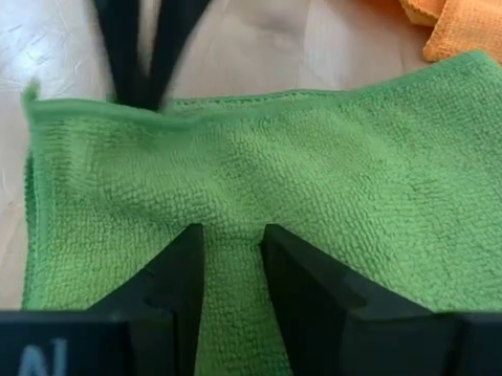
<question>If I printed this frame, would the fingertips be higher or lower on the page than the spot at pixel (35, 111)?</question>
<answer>Lower</answer>
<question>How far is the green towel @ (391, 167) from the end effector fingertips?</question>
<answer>About 2.3in</answer>
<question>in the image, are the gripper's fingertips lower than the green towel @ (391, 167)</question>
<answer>Yes</answer>
